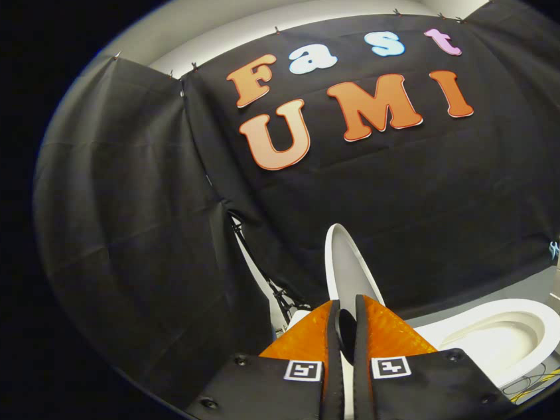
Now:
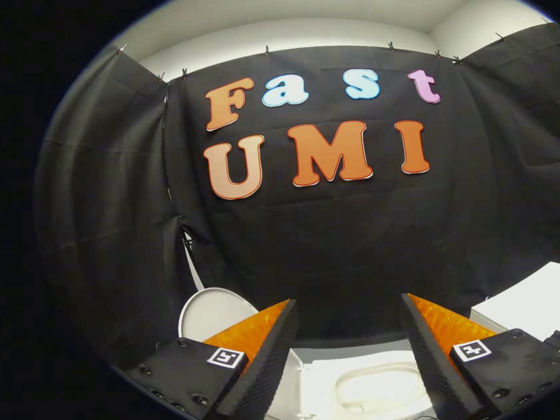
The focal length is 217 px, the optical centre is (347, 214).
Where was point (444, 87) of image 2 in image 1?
[460, 41]
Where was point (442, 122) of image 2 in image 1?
[470, 71]
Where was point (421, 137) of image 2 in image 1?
[457, 84]
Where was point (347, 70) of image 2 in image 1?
[366, 33]
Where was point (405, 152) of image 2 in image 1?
[447, 98]
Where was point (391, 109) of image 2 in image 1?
[420, 62]
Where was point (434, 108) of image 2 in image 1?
[459, 59]
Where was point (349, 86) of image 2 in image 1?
[374, 46]
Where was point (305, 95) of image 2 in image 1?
[333, 59]
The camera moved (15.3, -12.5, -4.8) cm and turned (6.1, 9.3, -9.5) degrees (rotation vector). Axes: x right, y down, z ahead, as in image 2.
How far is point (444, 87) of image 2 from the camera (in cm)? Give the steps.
Match in image 1: (460, 41)
Lens distortion: too large to triangulate
Estimated depth ≈ 109.5 cm
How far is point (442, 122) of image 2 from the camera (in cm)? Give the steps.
Match in image 1: (470, 71)
Lens distortion: too large to triangulate
Estimated depth ≈ 110.5 cm
